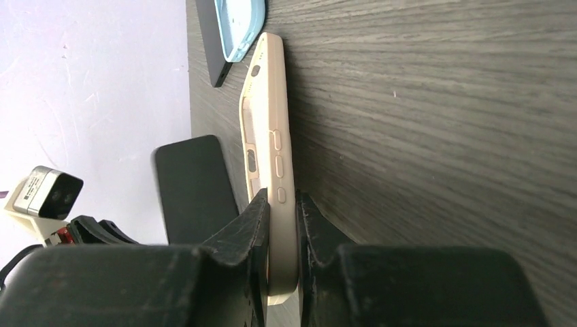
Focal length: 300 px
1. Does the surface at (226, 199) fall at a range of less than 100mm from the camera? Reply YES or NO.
NO
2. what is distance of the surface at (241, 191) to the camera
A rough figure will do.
Depth: 288mm.
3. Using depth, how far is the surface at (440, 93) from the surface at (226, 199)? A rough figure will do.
Close to 249mm.
